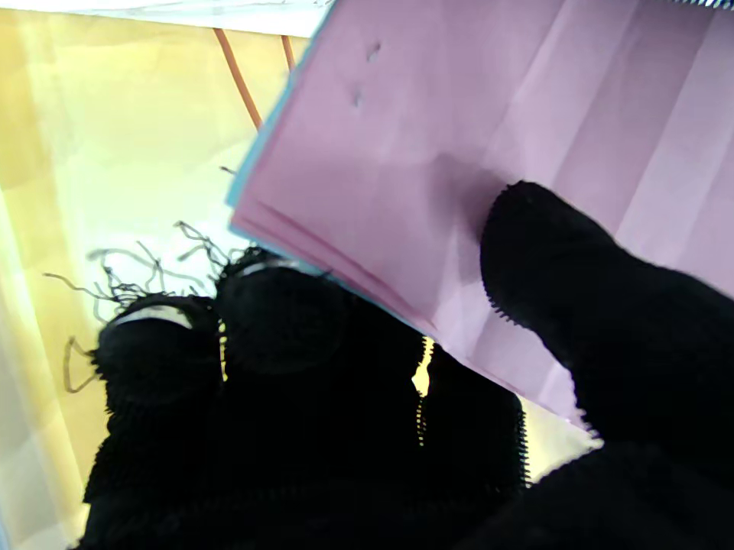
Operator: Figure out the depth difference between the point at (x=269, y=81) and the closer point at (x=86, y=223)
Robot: 135 mm
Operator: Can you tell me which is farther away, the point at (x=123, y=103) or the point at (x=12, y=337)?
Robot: the point at (x=123, y=103)
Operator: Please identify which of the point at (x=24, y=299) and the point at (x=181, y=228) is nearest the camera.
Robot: the point at (x=24, y=299)
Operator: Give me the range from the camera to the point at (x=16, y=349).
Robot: 353 mm
